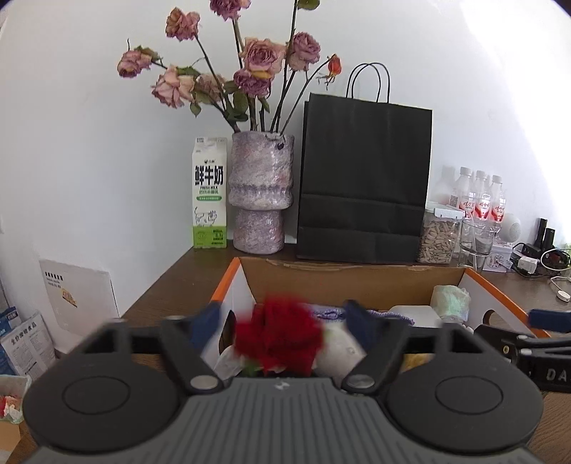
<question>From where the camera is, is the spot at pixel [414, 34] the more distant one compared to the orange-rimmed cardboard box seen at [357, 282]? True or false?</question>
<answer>true</answer>
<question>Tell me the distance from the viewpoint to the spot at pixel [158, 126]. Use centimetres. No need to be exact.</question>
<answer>59</answer>
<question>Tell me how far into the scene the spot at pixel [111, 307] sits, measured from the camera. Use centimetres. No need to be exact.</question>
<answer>76</answer>
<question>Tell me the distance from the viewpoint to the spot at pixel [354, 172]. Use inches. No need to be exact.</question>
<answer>19</answer>
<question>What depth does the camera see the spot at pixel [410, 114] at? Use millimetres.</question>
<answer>443</answer>
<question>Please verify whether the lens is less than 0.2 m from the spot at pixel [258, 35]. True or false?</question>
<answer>false</answer>
